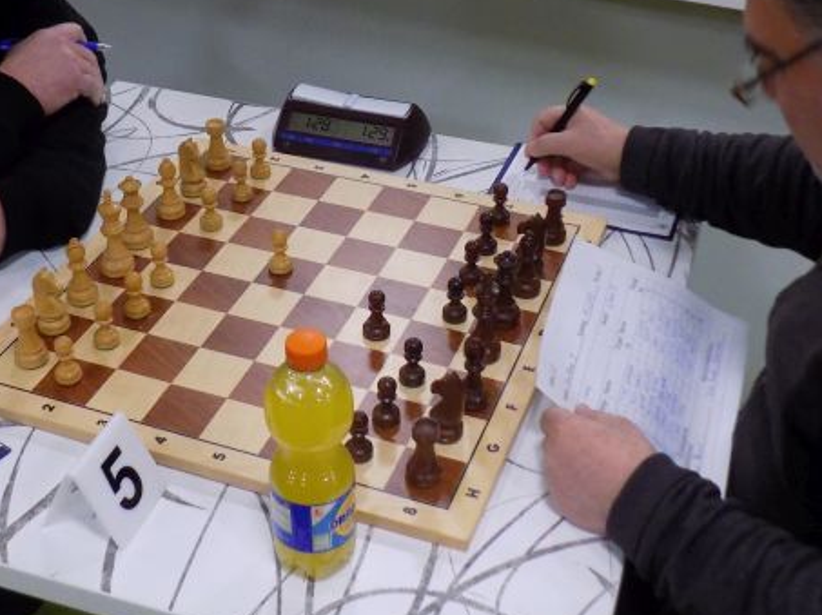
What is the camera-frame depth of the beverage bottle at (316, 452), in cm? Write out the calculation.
Edge pixels: (307, 328), (313, 578)
Real size across the view ~ 18.8 cm
Size in pixels = sqrt((313 - 307)**2 + (578 - 328)**2) = 250 px
Focal length ~ 1230 px
Depth = focal length * real size / size in pixels = 1230 * 18.8 / 250 = 92.5 cm
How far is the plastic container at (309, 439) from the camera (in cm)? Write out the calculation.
Edge pixels: (307, 328), (312, 579)
Real size across the view ~ 19.0 cm
Size in pixels = sqrt((312 - 307)**2 + (579 - 328)**2) = 251 px
Depth = focal length * real size / size in pixels = 1230 * 19.0 / 251 = 93.1 cm
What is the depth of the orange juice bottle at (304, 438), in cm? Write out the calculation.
Edge pixels: (307, 328), (313, 578)
Real size across the view ~ 19.0 cm
Size in pixels = sqrt((313 - 307)**2 + (578 - 328)**2) = 250 px
Depth = focal length * real size / size in pixels = 1230 * 19.0 / 250 = 93.5 cm
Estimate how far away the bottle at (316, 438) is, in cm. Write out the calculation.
Edge pixels: (307, 328), (313, 578)
Real size across the view ~ 19.0 cm
Size in pixels = sqrt((313 - 307)**2 + (578 - 328)**2) = 250 px
Depth = focal length * real size / size in pixels = 1230 * 19.0 / 250 = 93.5 cm
